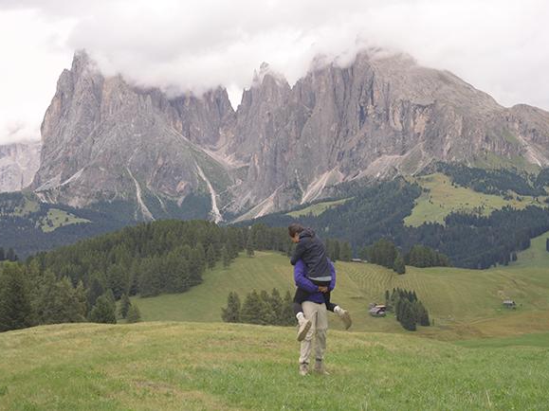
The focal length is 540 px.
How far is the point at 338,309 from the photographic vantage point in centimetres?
2159

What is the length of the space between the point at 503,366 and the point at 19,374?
875 inches

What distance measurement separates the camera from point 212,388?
19249 mm

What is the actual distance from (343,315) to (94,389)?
9646mm

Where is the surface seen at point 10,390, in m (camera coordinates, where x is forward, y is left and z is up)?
(19.08, 9.38, -6.61)

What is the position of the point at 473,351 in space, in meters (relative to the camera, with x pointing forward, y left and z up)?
(37.33, -13.60, -10.04)

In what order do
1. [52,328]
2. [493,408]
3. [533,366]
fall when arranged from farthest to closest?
1. [52,328]
2. [533,366]
3. [493,408]

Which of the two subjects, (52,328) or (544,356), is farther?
(52,328)

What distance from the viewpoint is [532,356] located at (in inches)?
1207

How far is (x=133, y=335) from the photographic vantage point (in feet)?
129

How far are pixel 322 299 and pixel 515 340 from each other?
1772 inches

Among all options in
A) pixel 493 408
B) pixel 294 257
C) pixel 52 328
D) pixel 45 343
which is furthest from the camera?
pixel 52 328

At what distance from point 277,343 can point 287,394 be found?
1746 centimetres

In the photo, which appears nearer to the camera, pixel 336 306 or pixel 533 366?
pixel 336 306

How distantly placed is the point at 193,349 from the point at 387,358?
419 inches

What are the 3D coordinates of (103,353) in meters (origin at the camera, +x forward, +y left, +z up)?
(28.96, 9.19, -8.00)

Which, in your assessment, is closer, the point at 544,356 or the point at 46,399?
the point at 46,399

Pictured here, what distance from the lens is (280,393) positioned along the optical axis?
705 inches

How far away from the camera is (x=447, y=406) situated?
16348 mm

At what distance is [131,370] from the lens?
22790mm

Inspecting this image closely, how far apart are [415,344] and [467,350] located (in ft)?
12.1

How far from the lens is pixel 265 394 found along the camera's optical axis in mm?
17978

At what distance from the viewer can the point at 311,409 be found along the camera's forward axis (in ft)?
52.4
